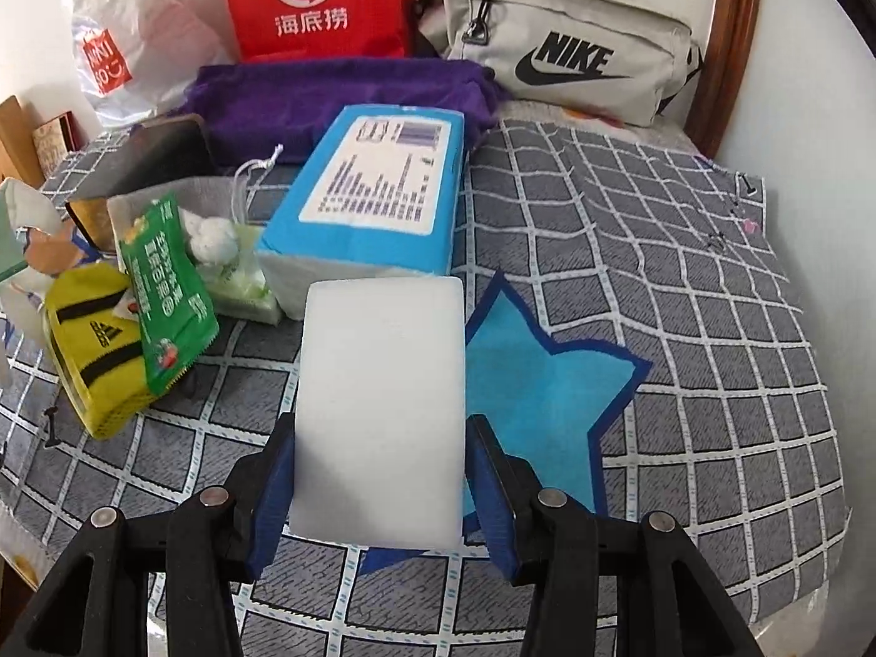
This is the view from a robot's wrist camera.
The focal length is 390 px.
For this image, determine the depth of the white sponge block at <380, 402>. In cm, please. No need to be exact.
11 centimeters.
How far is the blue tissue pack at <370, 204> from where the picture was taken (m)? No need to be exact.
0.18 meters.
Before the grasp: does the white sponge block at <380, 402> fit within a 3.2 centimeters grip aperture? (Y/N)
N.
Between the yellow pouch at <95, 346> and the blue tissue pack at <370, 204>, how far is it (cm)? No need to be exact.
16 centimeters.
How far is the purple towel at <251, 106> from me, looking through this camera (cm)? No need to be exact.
40 centimeters.
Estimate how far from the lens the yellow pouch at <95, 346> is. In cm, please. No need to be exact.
16 centimeters.
